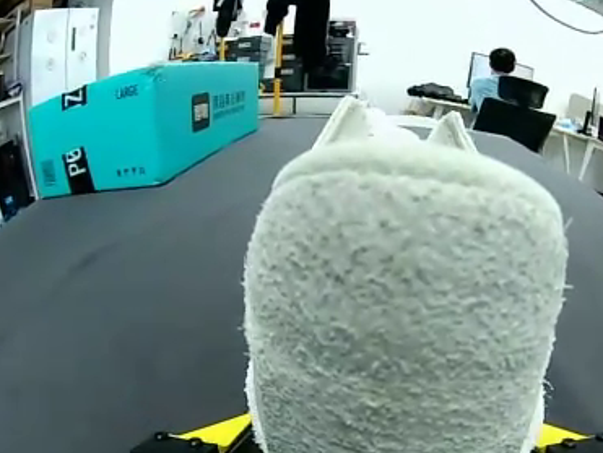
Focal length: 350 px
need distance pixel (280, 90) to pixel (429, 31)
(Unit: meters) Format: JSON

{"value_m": 1.42}

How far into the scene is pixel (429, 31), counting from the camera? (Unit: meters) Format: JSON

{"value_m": 2.61}

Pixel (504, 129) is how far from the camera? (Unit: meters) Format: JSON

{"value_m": 1.64}

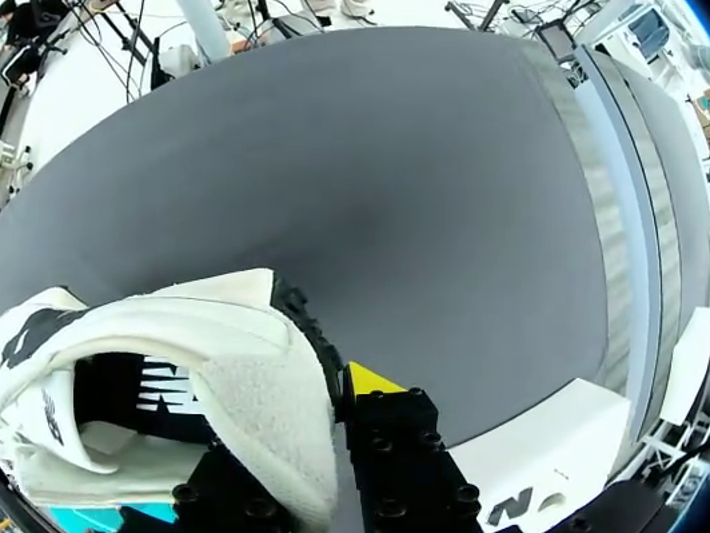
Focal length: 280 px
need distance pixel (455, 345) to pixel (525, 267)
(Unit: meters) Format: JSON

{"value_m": 0.15}

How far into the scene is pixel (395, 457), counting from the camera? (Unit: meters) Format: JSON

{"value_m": 0.07}

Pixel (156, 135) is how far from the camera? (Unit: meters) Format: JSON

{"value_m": 0.31}

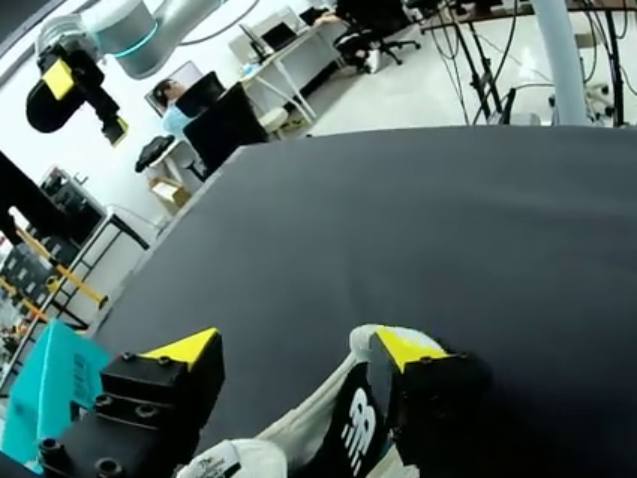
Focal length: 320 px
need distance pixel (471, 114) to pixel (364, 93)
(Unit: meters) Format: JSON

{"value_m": 1.40}

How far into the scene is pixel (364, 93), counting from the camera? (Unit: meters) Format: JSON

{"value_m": 2.79}

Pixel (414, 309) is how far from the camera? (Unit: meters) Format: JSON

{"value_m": 0.29}

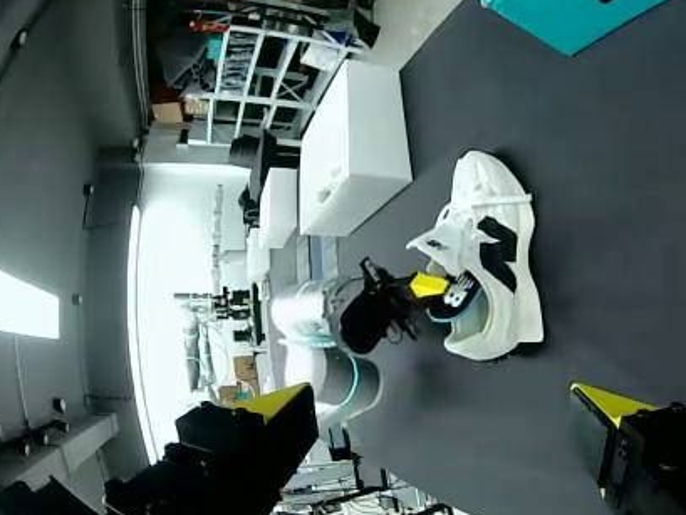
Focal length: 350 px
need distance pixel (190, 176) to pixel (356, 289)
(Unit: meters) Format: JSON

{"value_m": 5.01}

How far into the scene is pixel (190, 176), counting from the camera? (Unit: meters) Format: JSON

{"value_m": 4.76}

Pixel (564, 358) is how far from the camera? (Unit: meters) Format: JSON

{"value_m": 0.35}

